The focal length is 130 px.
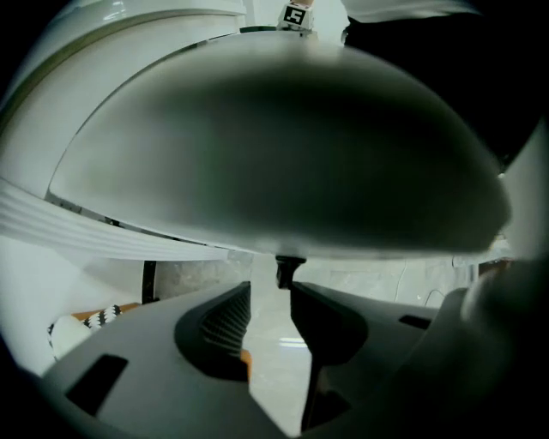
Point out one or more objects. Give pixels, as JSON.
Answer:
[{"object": "small dark knob", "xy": [289, 270]}]

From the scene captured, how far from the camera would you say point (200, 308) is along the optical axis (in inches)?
1.92

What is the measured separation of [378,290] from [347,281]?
0.681ft

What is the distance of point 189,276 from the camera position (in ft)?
1.958

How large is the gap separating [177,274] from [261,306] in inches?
19.57

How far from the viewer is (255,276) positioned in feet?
2.055

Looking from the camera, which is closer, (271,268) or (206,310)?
(206,310)

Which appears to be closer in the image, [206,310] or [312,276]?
[206,310]

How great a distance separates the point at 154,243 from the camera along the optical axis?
0.217 metres

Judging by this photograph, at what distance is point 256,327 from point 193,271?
45.6 centimetres

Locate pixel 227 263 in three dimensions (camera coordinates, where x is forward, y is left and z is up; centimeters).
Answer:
(62.6, 23.7, -23.1)

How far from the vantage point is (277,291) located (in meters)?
0.606

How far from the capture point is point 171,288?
0.573 meters

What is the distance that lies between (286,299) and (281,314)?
8.4 centimetres

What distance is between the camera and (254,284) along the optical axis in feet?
2.017

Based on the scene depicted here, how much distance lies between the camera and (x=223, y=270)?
0.616m

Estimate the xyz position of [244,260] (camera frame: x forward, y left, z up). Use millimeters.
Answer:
(634, 152, -212)

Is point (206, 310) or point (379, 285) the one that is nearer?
point (206, 310)
